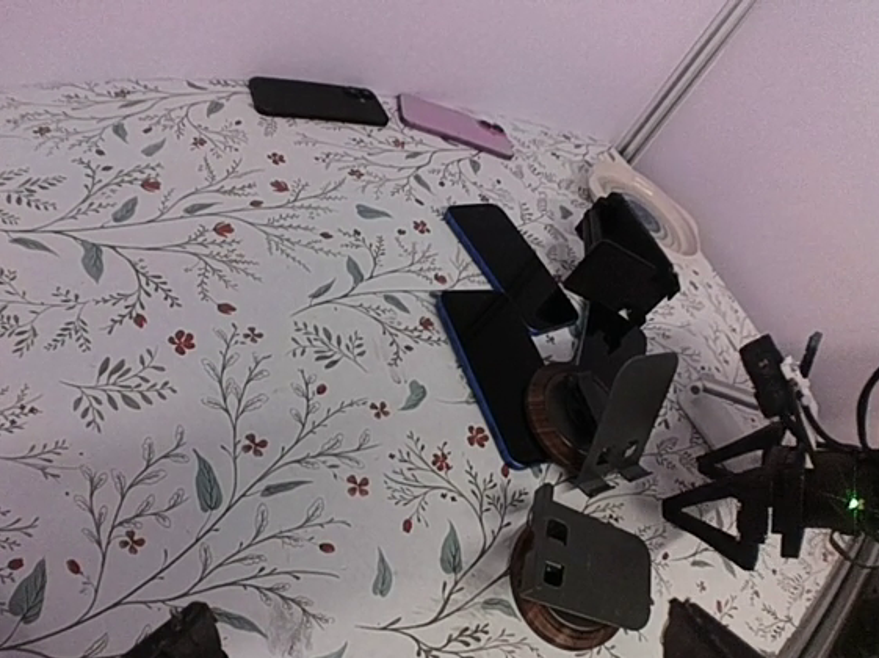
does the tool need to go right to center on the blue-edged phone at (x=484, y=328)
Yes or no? yes
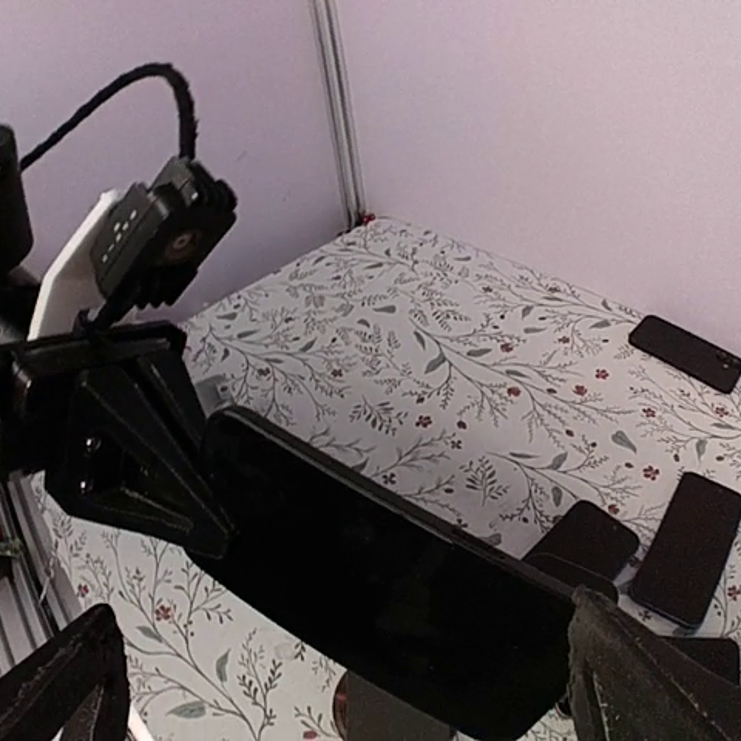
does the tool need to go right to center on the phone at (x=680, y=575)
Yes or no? yes
